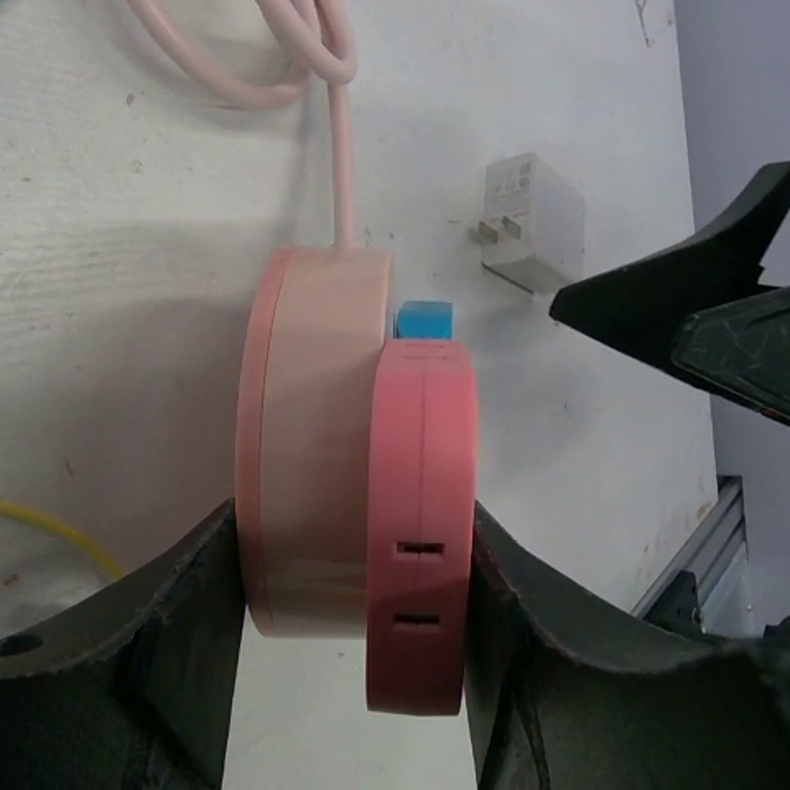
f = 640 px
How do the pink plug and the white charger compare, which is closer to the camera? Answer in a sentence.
Pretty sure it's the pink plug.

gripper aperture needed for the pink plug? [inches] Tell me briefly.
0.7 inches, roughly.

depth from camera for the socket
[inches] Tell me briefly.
Estimated at 4.8 inches.

